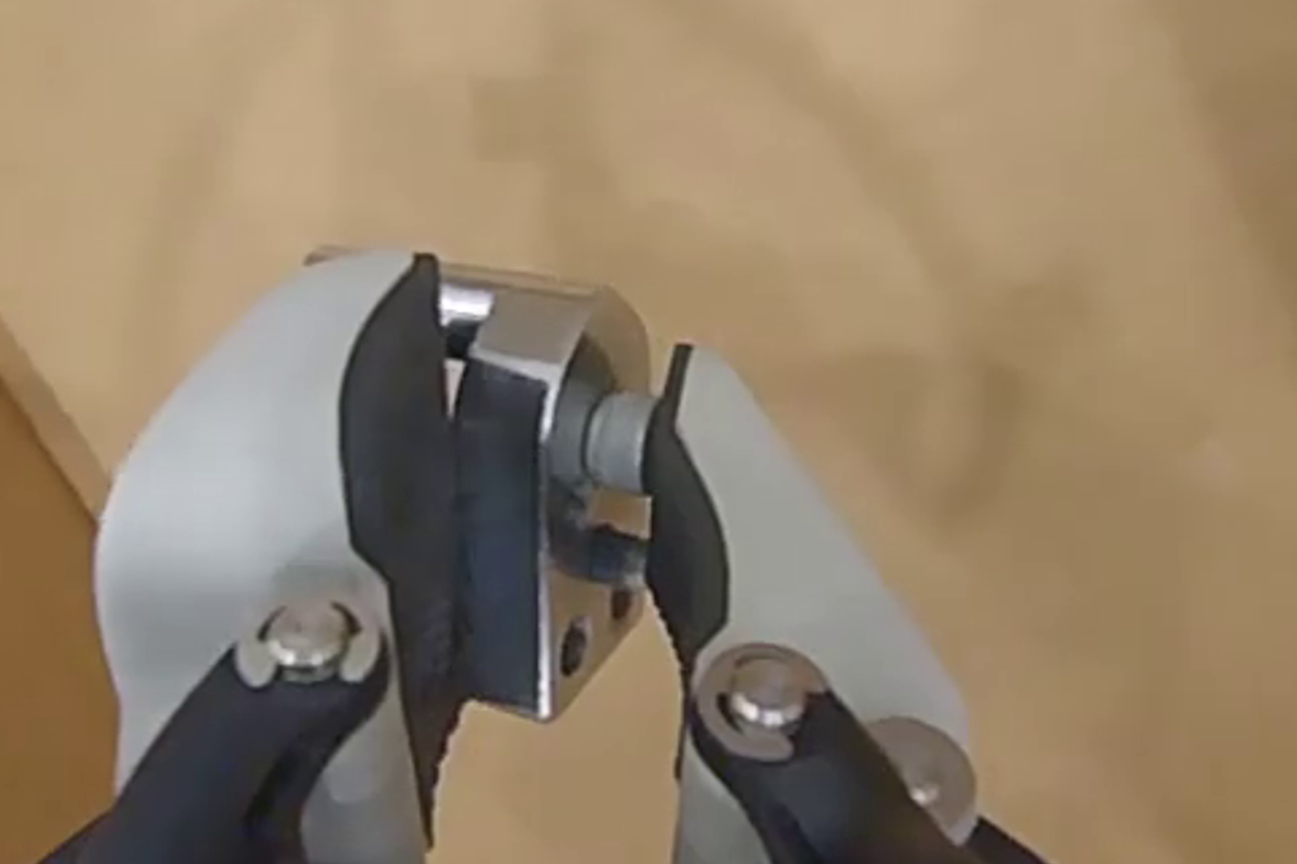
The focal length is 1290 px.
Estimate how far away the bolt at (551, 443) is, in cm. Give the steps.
True span ≈ 4.6 cm
Edges: (543, 286), (566, 706)
Span in the image = √((566 - 543)² + (706 - 286)²) = 421 px
Depth = focal length × true span / span in the image = 1290 × 4.6 / 421 = 14.1 cm
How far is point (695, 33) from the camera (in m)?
0.153
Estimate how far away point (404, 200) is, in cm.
17.1
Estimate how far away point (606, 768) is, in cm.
19.8
